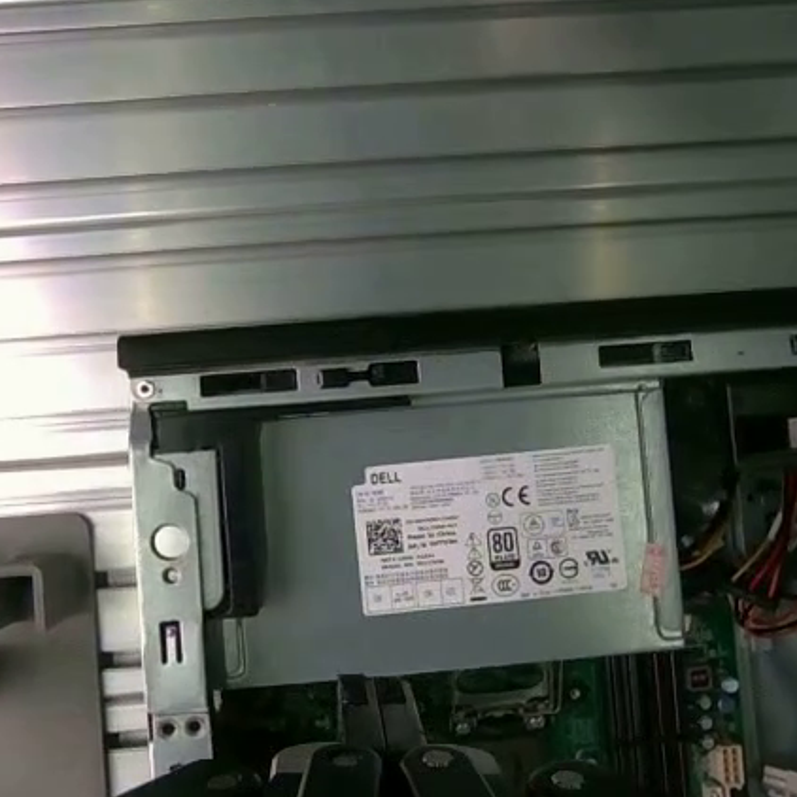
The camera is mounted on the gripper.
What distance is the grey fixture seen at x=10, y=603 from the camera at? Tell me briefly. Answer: It's about 34.2cm away.
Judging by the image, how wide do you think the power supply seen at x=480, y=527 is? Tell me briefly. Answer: Roughly 7.7cm.
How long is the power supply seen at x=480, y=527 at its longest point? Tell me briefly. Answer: My estimate is 11.9cm.
